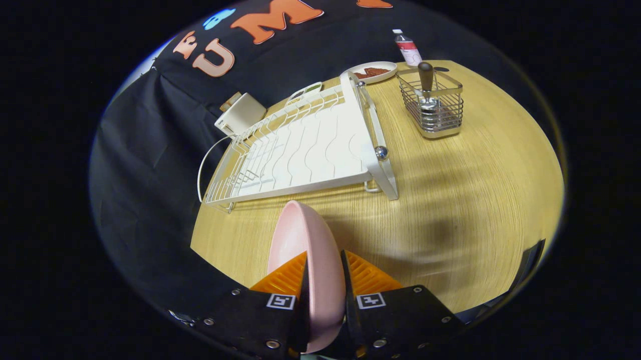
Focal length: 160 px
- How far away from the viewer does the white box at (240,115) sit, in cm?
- Its depth is about 48.2 centimeters.
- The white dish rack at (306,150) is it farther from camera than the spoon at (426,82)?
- yes
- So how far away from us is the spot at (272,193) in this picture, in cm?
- About 22.2 centimeters.
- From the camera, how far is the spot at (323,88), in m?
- I'd say 0.484 meters.
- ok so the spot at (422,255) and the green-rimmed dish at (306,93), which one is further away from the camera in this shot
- The more distant is the green-rimmed dish at (306,93).
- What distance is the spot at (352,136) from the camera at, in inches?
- Close to 10.6 inches.
